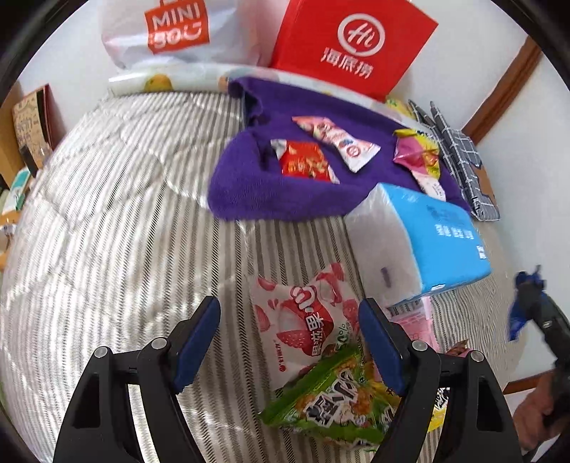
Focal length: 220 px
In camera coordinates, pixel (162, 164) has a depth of 16.5 centimeters.
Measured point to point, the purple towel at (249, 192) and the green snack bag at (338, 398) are 13.5 centimeters apart.
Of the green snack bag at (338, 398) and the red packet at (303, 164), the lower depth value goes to the green snack bag.
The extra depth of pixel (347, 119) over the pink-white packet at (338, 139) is 8.8 centimeters.
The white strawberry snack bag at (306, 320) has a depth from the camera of 11.6 centimeters.
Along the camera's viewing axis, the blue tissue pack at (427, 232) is 13.3 centimeters out.
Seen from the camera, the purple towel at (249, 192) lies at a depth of 14.3 centimeters.
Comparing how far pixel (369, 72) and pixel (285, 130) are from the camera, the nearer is pixel (285, 130).
